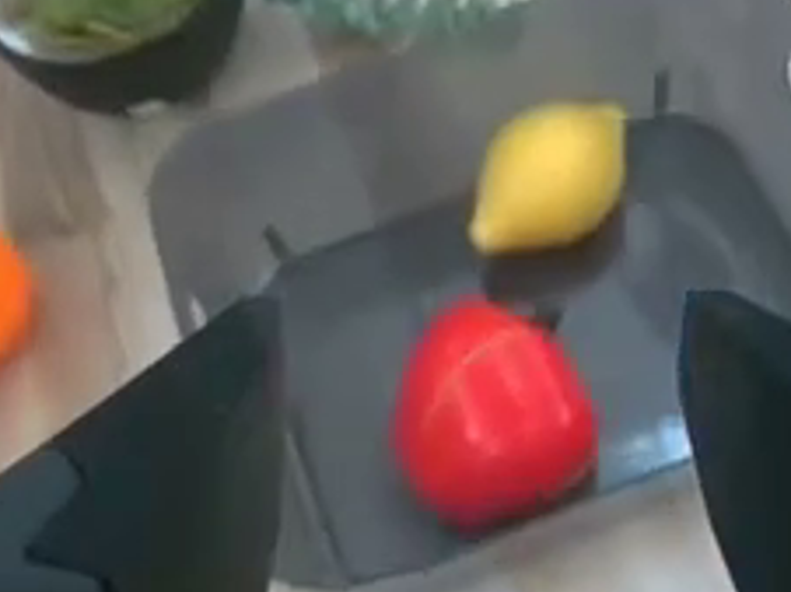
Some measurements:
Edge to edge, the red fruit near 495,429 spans 2 inches.
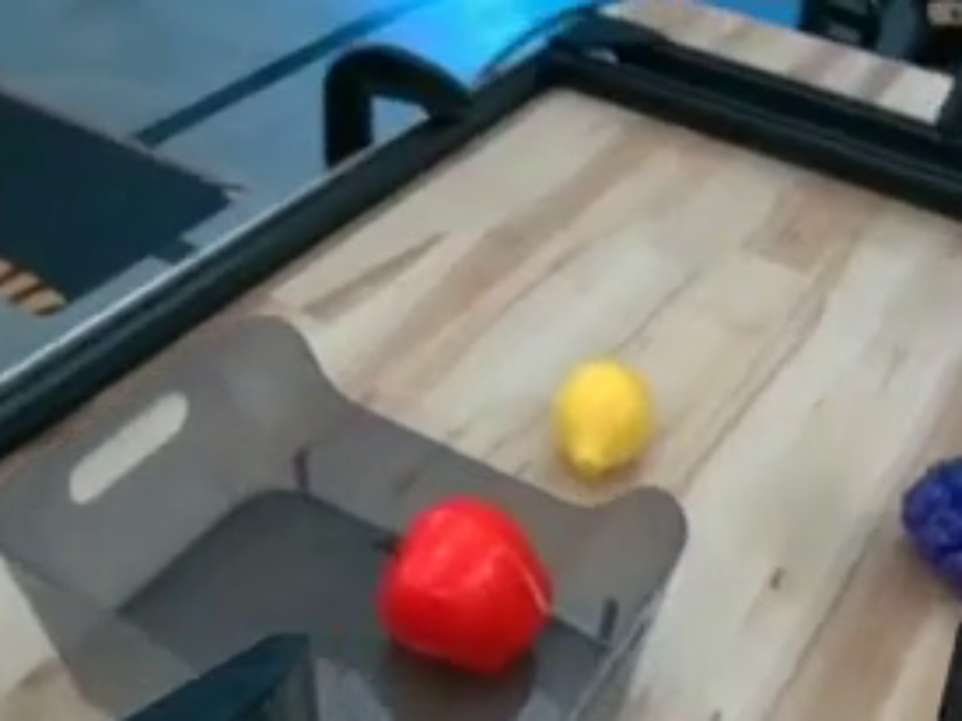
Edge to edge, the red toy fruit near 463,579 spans 2 inches.
